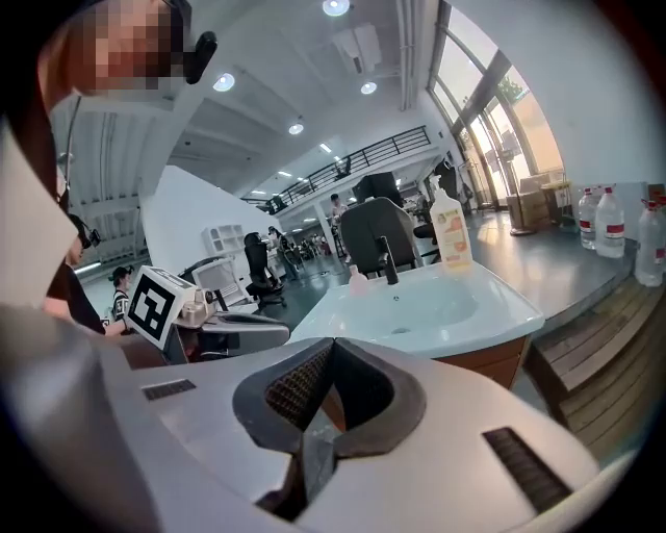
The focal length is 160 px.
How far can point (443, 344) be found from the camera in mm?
228

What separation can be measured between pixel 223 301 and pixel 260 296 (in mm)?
1038

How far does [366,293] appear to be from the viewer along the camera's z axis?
1.863 feet

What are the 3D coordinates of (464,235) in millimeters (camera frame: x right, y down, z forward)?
(392, -80, 385)

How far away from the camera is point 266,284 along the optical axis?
6.752 ft

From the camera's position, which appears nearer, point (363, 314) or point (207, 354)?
point (207, 354)

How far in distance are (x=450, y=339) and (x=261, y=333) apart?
30.6 centimetres

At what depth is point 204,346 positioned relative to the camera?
136 mm

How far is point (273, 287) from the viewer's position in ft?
7.16

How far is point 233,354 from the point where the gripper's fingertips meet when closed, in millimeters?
124

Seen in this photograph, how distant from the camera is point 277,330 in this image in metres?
0.18

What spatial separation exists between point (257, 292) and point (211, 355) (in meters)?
2.07

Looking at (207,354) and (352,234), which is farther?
(352,234)

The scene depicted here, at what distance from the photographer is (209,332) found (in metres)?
0.14

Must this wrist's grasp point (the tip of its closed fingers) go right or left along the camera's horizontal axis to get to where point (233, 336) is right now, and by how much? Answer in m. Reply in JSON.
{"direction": "left", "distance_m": 0.107}

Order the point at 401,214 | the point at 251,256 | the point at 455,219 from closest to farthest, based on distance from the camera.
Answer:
the point at 455,219, the point at 401,214, the point at 251,256

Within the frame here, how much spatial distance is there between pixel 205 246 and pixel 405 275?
12.565ft

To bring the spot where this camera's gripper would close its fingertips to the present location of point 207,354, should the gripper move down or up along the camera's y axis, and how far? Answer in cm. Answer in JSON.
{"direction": "down", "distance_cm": 5.1}

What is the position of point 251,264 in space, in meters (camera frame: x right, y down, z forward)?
(-1.088, 0.031, 1.949)

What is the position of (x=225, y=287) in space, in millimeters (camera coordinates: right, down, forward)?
(-1182, 277, 1514)

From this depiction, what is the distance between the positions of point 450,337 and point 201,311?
0.39 metres

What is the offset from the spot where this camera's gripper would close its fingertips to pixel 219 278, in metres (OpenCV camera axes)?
(-1.191, 0.114, 1.328)

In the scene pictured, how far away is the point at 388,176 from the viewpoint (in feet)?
5.35

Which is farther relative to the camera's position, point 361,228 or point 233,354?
point 361,228

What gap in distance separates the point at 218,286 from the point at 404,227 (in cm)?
177.6

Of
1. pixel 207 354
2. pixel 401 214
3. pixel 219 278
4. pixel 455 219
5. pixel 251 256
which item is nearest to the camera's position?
pixel 207 354

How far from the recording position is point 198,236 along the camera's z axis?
272.4cm
